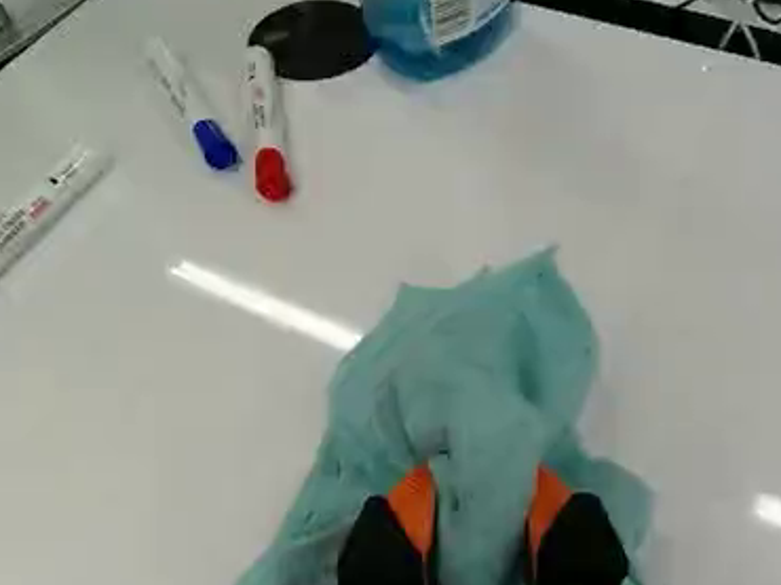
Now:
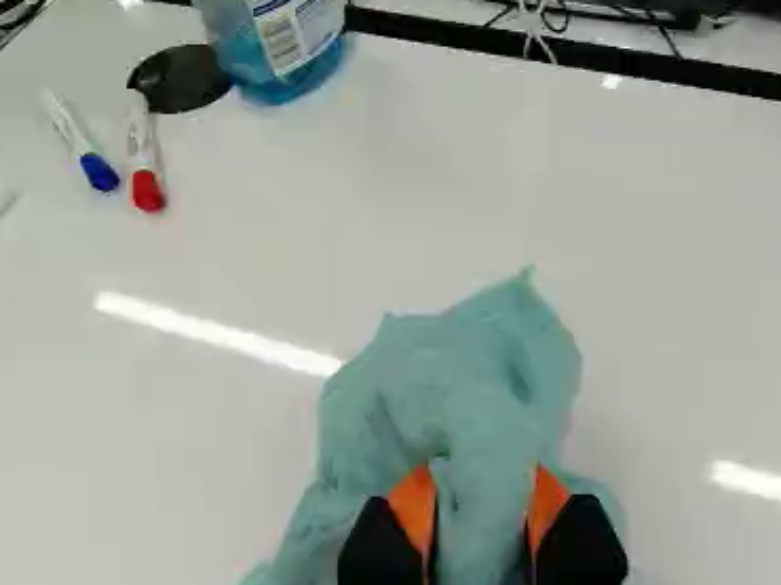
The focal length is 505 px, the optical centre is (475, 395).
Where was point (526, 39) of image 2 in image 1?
[729, 27]
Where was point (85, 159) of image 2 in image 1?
[199, 127]
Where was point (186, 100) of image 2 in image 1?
[319, 65]
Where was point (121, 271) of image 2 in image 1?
[234, 272]
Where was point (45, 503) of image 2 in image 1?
[125, 581]
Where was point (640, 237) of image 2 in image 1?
out of view
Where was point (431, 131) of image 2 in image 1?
[617, 132]
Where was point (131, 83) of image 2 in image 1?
[254, 39]
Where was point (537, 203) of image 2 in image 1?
[757, 239]
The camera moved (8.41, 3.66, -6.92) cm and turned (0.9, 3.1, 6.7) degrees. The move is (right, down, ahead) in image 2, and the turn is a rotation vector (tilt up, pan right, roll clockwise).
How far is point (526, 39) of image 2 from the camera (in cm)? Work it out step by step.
In image 1: (729, 27)
Lens distortion: small
With the camera's turn undone = (729, 27) rotated by (-0.9, -3.1, -6.7) degrees = (651, 23)
Disparity in x = 651 - 526 = 125 px
Pixels from centre = 651 - 475 = 176 px
Depth = (focal length · move right - pixels from centre · move ahead) / disparity = (505 · 8.41 - 176 · (-6.92)) / 125 = (4247.05 - (-1217.92)) / 125 = 5464.97 / 125 = 43.7 cm
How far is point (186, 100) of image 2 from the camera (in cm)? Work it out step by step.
In image 1: (319, 65)
Lens distortion: small
With the camera's turn undone = (319, 65) rotated by (-0.9, -3.1, -6.7) degrees = (253, 92)
Disparity in x = 253 - 186 = 67 px
Pixels from centre = 253 - 475 = -222 px
Depth = (focal length · move right - pixels from centre · move ahead) / disparity = (505 · 8.41 - (-222) · (-6.92)) / 67 = (4247.05 - 1536.24) / 67 = 2710.81 / 67 = 40.5 cm
